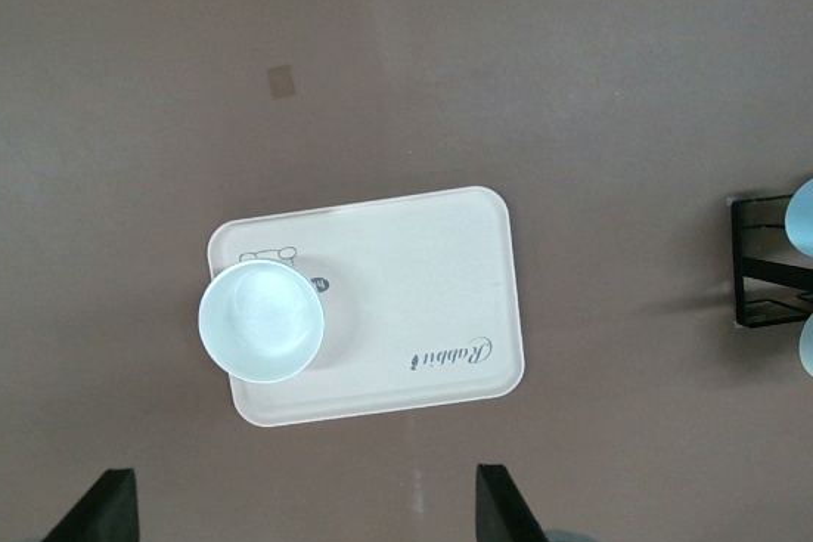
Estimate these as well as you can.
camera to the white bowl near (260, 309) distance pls Approximately 57.9 cm
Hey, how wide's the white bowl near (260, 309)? Approximately 11.9 cm
